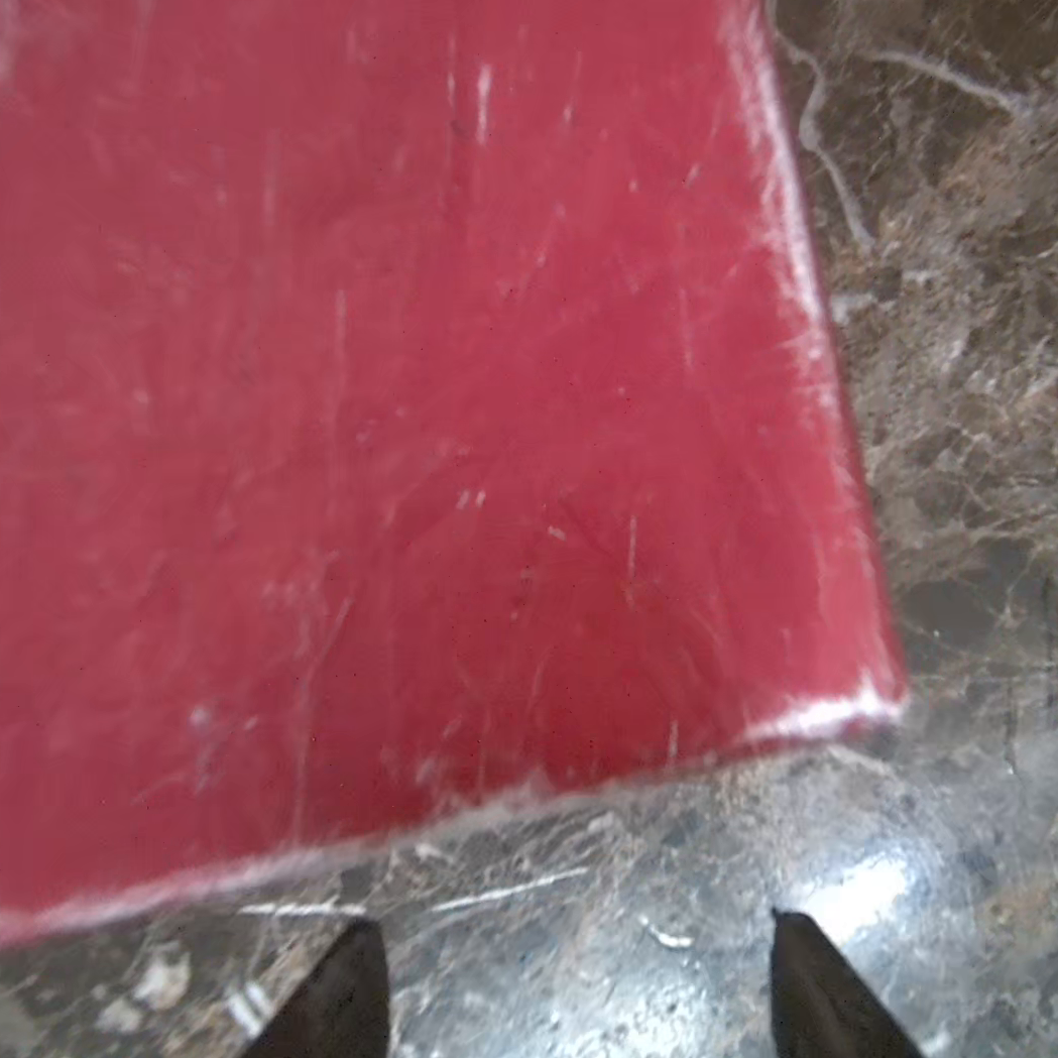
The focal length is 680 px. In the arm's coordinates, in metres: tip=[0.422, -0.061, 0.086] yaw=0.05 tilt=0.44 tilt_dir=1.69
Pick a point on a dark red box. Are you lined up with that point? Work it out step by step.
Dark red box: at (326, 418)
Spot straight below the gripper: (581, 953)
Error right in the picture ≈ -0.032 m
Error up in the picture ≈ 0.068 m
Picture right, in the arm's axes = (cos(yaw), sin(yaw)) = (cos(0.05), sin(0.05)) = (0.999, 0.050)
Picture up, in the arm's axes = (-sin(yaw), cos(yaw)) = (-0.050, 0.999)
Move = error right · picture right + error up · picture up = -0.032 · (0.999, 0.050) + 0.068 · (-0.050, 0.999) = (-0.035, 0.066) m
Goal = tip + move = (0.422, -0.061) + (-0.035, 0.066) = (0.387, 0.005) m
Length of the move = √((-0.035)² + 0.066²) = 0.075 m
Lined up (within 0.02 m)? 0.075 ≥ 0.02, so no
